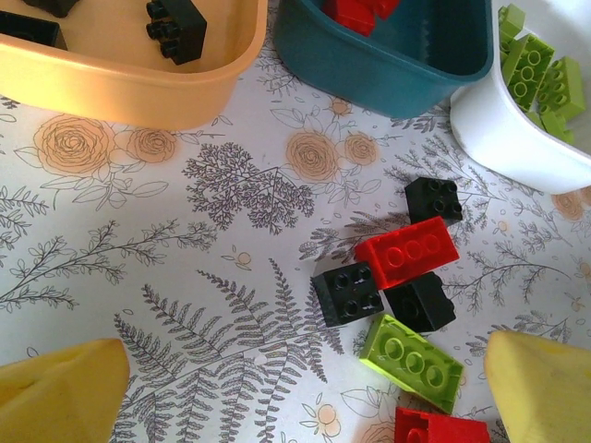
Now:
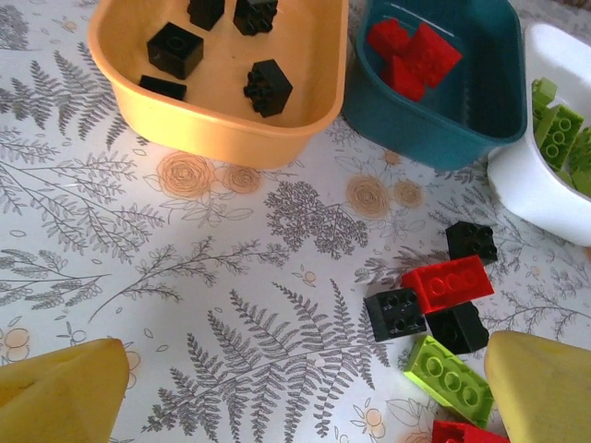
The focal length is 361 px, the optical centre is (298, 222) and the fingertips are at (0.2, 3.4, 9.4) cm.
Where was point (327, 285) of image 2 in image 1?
[266, 266]
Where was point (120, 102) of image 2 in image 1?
out of view
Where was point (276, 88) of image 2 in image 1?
[184, 23]
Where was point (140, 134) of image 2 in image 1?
[6, 94]
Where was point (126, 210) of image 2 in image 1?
out of view
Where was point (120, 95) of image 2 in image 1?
out of view
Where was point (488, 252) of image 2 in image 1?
[452, 211]
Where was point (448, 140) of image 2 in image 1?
[404, 82]
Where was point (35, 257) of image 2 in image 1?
out of view
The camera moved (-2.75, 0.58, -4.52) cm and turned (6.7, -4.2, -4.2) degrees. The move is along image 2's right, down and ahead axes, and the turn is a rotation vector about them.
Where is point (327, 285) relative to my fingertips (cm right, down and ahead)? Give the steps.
Same point in image 1: (266, 266)
Lens distortion: small
With the camera's turn undone = (266, 266) rotated by (-6.7, 4.2, 4.2) degrees = (287, 308)
Parallax in x = 287 - 327 = -40 px
Pixels from centre = 287 - 298 = -11 px
Depth = (focal length * move right - pixels from centre * move ahead) / parallax = (361 * (-2.75) - (-11) * (-4.52)) / (-40) = (-992.75 - 49.72) / (-40) = -1042.47 / (-40) = 26.1 cm
Right of the camera = (x - centre x) * depth / focal length = (327 - 298) * 26.1 / 361 = 2.1 cm
Down from the camera = (y - centre y) * depth / focal length = (285 - 222) * 26.1 / 361 = 4.6 cm
From the fingertips = (right, down, depth) - fingertips = (2.1, 4.6, 26.1) - (0.2, 3.4, 9.4) = (1.9, 1.2, 16.7) cm
Between the fingers? no
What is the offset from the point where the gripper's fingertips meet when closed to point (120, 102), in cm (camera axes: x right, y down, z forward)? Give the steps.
Same point in image 1: out of view, so can't triangulate
Depth by eye ~ 22.9 cm
Right of the camera = (x - centre x) * depth / focal length = (120 - 298) * 22.9 / 361 = -11.3 cm
Down from the camera = (y - centre y) * depth / focal length = (102 - 222) * 22.9 / 361 = -7.6 cm
From the fingertips = (right, down, depth) - fingertips = (-11.3, -7.6, 22.9) - (0.2, 3.4, 9.4) = (-11.5, -11.0, 13.5) cm
Between the fingers? no
